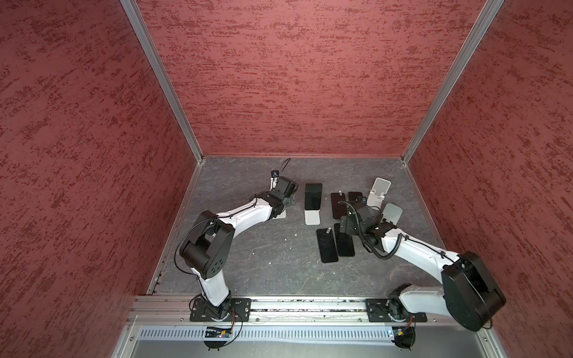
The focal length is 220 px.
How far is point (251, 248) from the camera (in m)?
0.897
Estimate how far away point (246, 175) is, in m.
1.154
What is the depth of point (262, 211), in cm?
61.8
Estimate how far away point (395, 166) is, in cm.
120.8
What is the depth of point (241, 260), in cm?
87.0
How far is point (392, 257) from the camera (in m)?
0.543
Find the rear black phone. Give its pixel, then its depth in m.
(312, 193), 0.918 m
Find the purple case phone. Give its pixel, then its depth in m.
(328, 250), 0.891 m
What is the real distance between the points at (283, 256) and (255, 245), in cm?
12.7
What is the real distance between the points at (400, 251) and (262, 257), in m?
0.529
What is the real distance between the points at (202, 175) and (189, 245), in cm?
72.2
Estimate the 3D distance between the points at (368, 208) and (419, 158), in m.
0.440
